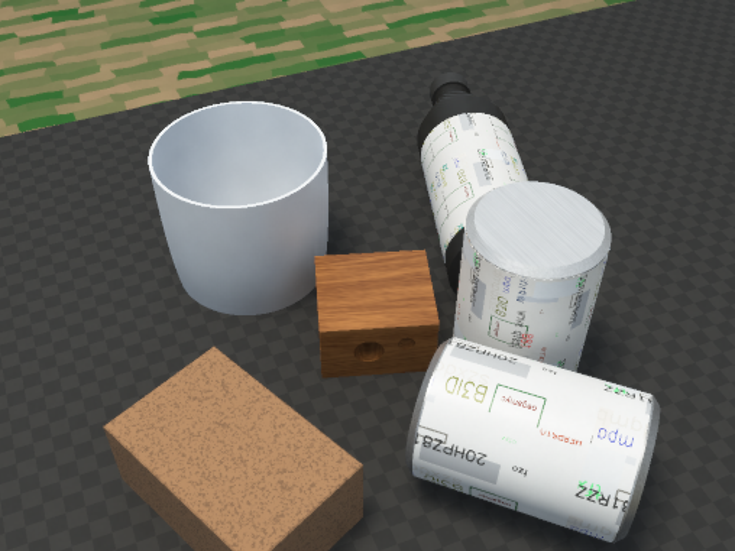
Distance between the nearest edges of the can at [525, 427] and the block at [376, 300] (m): 0.020
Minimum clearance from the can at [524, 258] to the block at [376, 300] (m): 0.011
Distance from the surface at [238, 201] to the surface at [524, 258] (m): 0.249
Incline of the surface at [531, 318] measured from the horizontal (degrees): 90
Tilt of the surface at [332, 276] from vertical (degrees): 90
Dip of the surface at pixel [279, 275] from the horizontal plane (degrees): 87
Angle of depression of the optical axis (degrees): 45
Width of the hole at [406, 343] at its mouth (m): 0.010
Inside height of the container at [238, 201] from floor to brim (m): 0.088
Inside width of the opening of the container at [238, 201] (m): 0.102
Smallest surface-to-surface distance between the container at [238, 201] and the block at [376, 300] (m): 0.007
